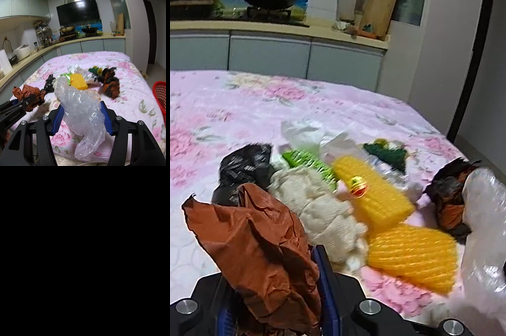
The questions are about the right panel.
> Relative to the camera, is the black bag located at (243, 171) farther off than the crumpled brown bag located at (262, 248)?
yes
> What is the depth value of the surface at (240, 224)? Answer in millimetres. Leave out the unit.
80
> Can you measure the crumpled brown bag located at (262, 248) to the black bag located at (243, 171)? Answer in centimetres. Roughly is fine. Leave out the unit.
14
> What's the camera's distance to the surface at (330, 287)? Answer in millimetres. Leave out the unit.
87
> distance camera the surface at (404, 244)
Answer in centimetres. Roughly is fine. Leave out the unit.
22
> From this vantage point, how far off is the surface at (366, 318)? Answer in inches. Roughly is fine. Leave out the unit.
3
